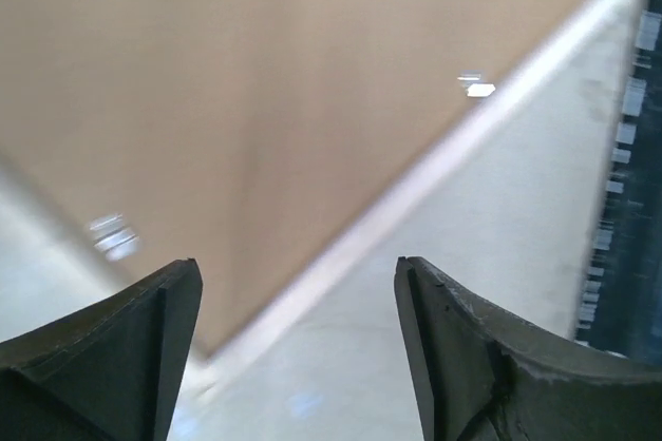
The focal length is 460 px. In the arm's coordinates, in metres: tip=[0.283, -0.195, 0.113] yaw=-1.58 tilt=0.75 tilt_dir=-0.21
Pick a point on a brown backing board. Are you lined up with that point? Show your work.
Brown backing board: pixel (203, 77)
Spot straight below the gripper: (274, 223)
Error right in the picture ~ -0.036 m
Error up in the picture ~ 0.074 m
Picture right, in the arm's axes = (cos(yaw), sin(yaw)) = (cos(-1.58), sin(-1.58)) = (-0.009, -1.000)
Picture up, in the arm's axes = (-sin(yaw), cos(yaw)) = (1.000, -0.009)
Move = error right * picture right + error up * picture up = -0.036 * (-0.009, -1.000) + 0.074 * (1.000, -0.009) = (0.074, 0.035) m
Target = tip + move = (0.283, -0.195) + (0.074, 0.035) = (0.357, -0.160) m
Distance to move = sqrt(0.074**2 + 0.035**2) = 0.082 m
Lined up (within 0.02 m)? 0.082 >= 0.02, so no
